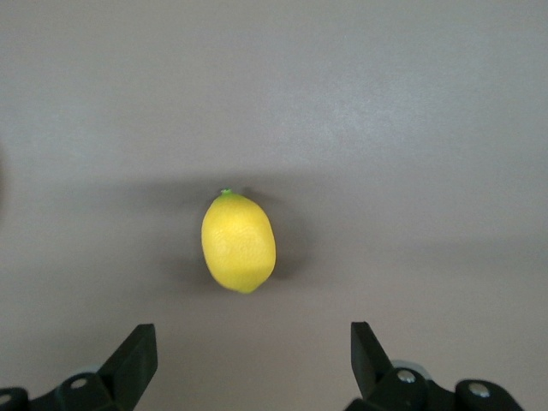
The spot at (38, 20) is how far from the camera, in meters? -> Estimated at 0.300 meters.
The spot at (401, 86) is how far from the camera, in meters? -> Estimated at 0.292 meters.
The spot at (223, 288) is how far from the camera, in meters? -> Estimated at 0.334 meters.
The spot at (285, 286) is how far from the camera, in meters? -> Estimated at 0.330 meters.
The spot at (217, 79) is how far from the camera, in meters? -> Estimated at 0.300 meters.
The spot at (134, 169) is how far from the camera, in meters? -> Estimated at 0.318 meters.
